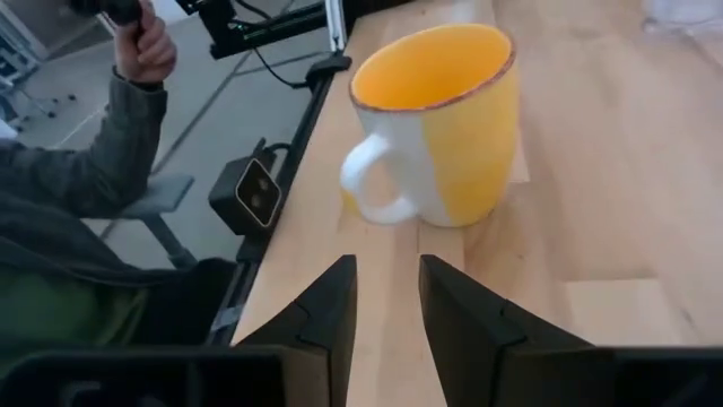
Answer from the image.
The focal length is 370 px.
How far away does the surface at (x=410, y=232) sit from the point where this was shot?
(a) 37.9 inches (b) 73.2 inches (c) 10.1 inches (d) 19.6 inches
c
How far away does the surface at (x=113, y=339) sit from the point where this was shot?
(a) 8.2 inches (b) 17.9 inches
b
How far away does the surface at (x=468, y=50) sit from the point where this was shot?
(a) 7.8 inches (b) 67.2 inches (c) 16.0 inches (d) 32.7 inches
a
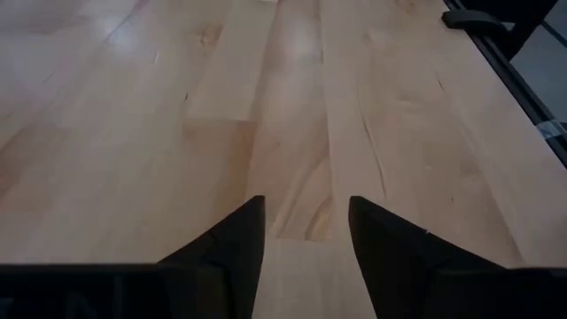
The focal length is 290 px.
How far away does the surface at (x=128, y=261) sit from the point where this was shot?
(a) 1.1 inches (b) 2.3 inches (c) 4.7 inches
c
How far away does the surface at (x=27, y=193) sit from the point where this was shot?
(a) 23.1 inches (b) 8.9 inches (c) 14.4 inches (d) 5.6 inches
d
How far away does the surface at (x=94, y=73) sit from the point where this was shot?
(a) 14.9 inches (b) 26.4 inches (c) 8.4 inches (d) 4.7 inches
c
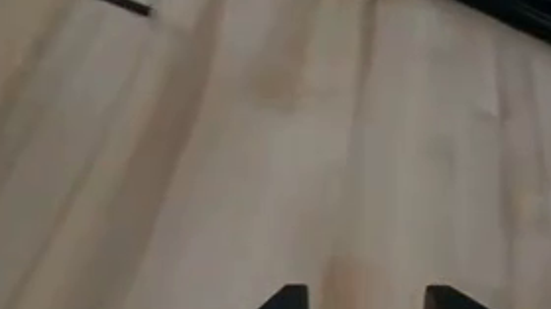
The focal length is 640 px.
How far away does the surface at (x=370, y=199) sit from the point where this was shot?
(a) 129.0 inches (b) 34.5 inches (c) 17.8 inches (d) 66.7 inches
c
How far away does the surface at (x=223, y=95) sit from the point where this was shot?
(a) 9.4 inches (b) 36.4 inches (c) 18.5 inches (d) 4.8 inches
c
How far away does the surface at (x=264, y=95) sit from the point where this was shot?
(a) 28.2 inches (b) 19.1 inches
b
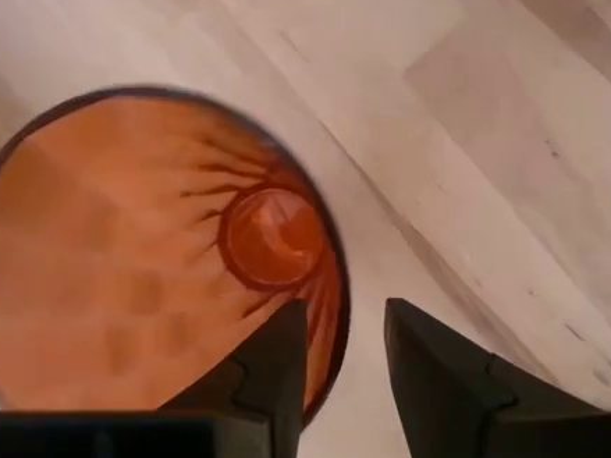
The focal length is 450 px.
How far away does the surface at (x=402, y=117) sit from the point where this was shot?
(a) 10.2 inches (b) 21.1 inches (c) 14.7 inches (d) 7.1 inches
a
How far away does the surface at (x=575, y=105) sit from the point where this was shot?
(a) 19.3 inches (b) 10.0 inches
b
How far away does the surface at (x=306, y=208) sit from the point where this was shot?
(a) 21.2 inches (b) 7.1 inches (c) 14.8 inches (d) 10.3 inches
d
